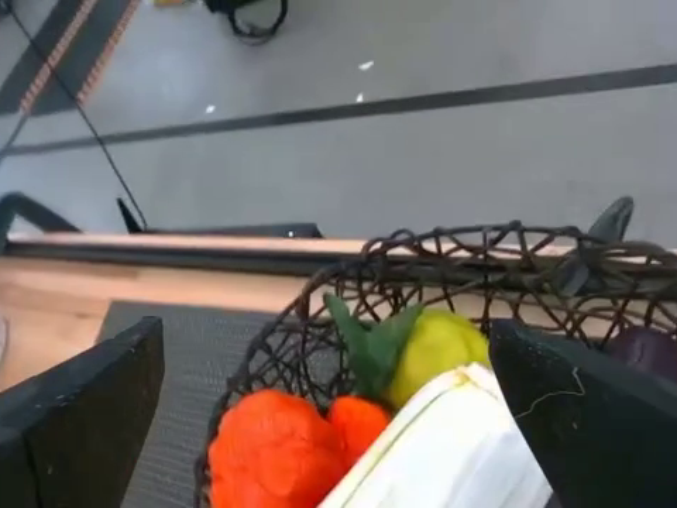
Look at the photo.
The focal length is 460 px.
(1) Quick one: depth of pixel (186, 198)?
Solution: It's 5.8 feet away.
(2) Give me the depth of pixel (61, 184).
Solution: 7.0 feet, roughly.
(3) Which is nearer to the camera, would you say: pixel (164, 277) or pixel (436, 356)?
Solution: Pixel (436, 356) is in front.
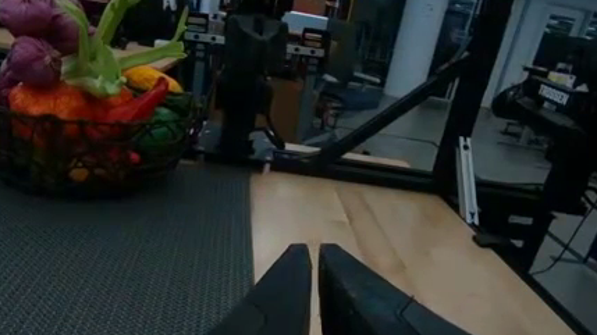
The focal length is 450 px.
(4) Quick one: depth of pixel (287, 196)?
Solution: It's 2.1 feet away.
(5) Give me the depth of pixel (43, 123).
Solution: 1.5 feet, roughly.
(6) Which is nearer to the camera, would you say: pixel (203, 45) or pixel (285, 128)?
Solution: Pixel (203, 45) is in front.
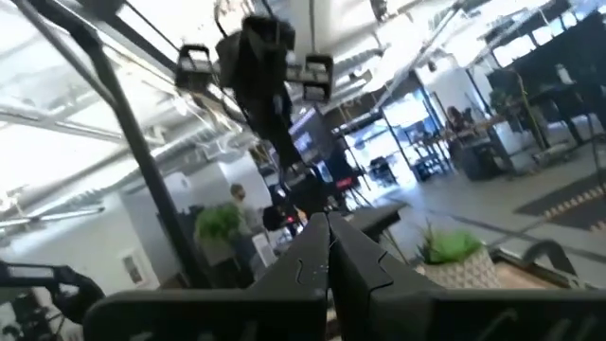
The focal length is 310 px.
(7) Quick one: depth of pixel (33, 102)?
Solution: It's 9.3 feet away.
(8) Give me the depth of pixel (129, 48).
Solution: 5.7 feet, roughly.
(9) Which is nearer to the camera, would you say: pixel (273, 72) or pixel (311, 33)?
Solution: Pixel (273, 72) is in front.
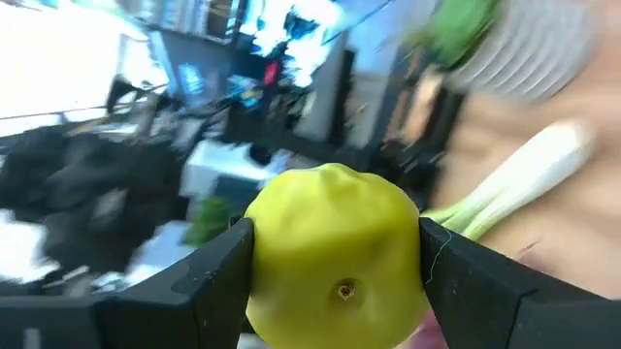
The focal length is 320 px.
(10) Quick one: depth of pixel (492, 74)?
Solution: It's 1.2 feet away.
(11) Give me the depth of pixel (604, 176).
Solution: 1.0 feet, roughly.
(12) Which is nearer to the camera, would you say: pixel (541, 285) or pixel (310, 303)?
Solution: Pixel (541, 285) is in front.
